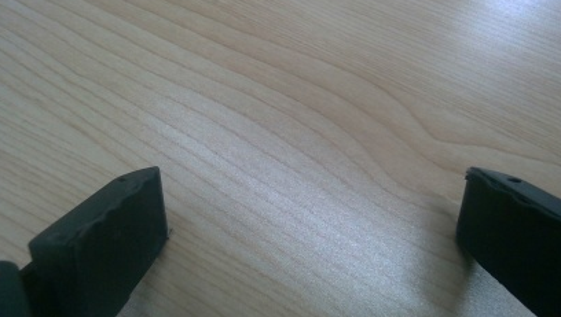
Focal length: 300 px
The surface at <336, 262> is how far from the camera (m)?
0.09 metres.
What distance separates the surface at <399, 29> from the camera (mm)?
138 millimetres.
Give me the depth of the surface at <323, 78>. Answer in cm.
12 centimetres.
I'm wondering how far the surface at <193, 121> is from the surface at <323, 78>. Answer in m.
0.06 metres.
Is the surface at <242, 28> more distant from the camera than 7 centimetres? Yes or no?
Yes.
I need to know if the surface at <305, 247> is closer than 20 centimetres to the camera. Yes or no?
Yes.
